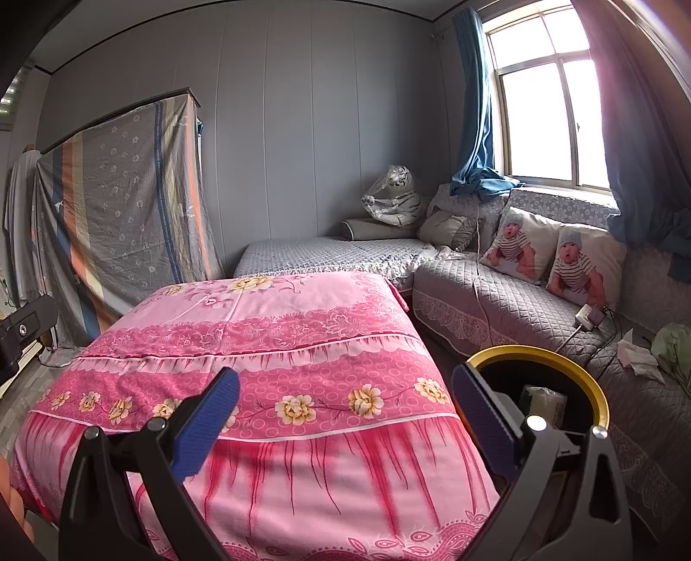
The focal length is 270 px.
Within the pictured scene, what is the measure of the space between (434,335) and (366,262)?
1.713 ft

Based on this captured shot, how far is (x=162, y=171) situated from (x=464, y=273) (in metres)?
1.78

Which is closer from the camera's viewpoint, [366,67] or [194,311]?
[194,311]

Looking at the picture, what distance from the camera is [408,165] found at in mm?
2183

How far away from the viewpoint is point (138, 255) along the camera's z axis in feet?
4.29

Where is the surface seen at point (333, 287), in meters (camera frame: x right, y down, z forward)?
(-0.029, -0.014, 0.637)

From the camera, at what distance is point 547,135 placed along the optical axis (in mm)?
1290

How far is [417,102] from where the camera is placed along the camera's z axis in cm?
198.4

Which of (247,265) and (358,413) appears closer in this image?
(358,413)

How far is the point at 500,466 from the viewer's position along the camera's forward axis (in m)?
0.06

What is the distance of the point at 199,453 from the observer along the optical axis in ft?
0.22

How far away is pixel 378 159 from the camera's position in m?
2.10

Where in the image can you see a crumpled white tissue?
[639, 356]

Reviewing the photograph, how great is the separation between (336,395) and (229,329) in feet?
0.90

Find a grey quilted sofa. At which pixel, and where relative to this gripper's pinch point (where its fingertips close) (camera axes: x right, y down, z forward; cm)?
(497, 293), offset (57.9, -3.5, 77.0)

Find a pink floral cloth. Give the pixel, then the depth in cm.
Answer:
(268, 345), 42.3 cm

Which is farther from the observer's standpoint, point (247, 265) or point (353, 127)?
point (353, 127)

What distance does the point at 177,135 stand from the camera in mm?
1156

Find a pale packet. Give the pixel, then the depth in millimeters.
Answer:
(546, 404), 325 millimeters

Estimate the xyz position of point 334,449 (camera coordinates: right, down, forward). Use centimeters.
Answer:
(-1.0, 15.1, 22.5)

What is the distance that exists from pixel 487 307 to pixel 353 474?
0.87m
